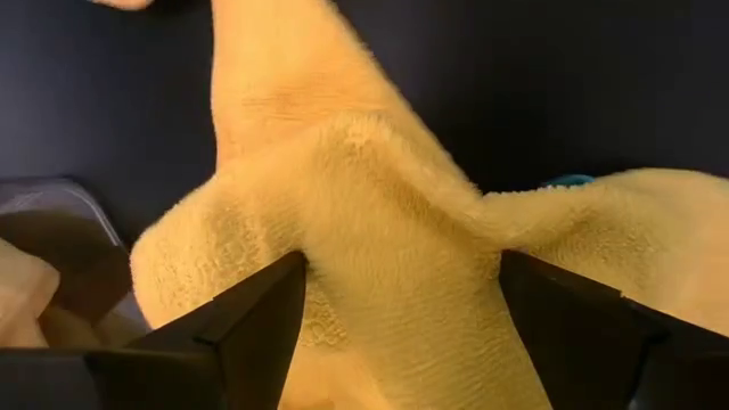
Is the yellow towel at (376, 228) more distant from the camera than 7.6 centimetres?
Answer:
yes
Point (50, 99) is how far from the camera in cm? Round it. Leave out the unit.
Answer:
16
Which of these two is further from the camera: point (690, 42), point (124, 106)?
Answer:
point (124, 106)
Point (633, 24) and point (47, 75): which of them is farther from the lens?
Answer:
point (47, 75)
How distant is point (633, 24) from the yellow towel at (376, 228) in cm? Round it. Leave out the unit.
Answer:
11
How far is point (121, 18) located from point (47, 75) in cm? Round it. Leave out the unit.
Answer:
4
